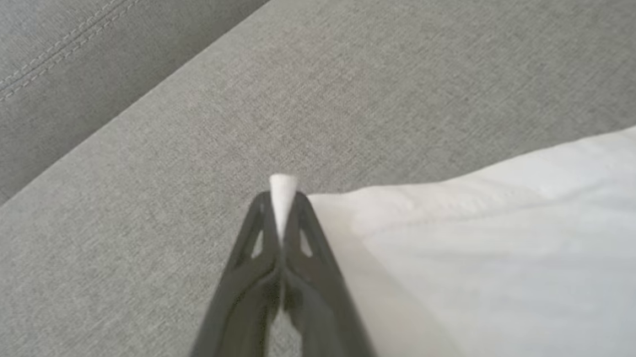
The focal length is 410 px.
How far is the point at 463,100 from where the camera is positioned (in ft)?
0.529

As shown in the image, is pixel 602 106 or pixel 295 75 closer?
pixel 602 106

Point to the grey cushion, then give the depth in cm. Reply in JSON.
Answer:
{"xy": [414, 16], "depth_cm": 18.3}

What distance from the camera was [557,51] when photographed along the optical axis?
6.46 inches

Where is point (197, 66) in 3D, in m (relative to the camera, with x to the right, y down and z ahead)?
(-0.059, -0.055, 0.197)

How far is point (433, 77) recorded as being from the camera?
0.167 meters

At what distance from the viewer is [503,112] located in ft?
0.516

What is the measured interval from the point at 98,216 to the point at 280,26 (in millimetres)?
120

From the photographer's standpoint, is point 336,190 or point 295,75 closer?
point 336,190

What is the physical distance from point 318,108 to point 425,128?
4.3 centimetres

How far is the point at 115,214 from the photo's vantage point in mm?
165

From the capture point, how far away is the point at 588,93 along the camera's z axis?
0.156 meters

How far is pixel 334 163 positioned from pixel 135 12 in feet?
0.667

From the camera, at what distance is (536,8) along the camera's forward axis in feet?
0.569

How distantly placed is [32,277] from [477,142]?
0.600 ft

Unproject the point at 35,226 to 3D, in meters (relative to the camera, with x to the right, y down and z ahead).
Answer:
(-0.126, 0.022, 0.172)

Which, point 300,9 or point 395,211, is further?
point 300,9

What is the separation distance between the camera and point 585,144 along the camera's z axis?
148 millimetres
